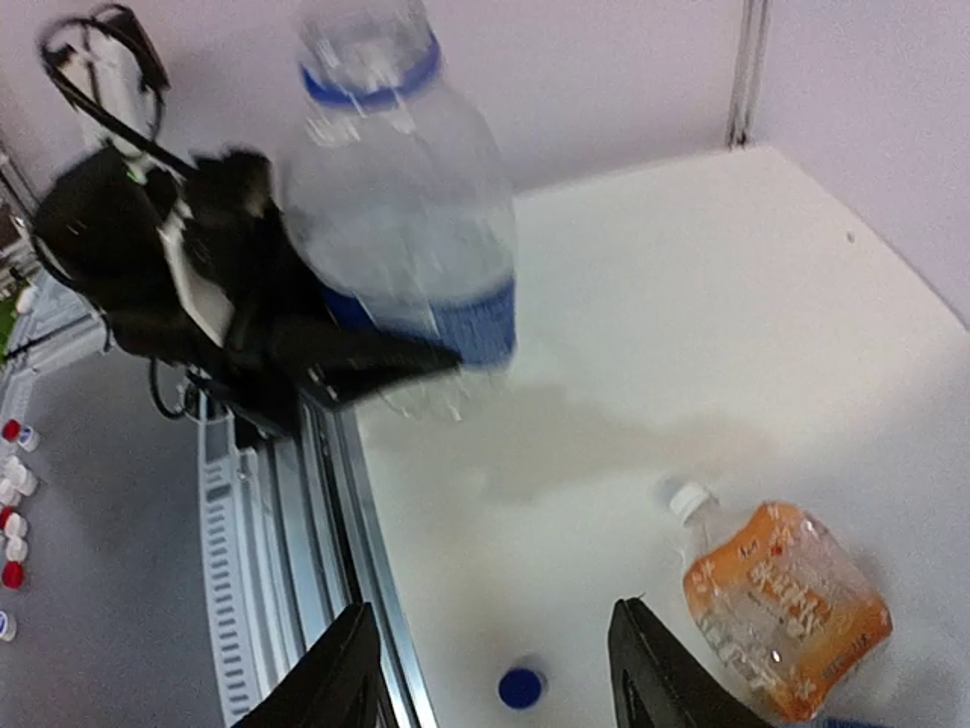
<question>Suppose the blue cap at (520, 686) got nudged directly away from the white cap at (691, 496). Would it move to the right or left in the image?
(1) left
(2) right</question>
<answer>1</answer>
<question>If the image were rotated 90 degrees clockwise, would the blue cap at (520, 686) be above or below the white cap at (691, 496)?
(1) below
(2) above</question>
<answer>2</answer>
